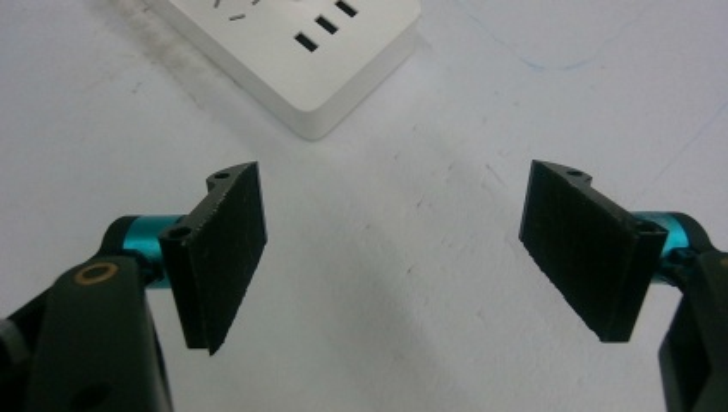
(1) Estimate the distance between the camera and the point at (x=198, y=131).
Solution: 0.192 m
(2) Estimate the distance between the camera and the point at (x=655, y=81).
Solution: 0.216 m
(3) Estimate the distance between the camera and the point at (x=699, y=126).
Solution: 0.209 m
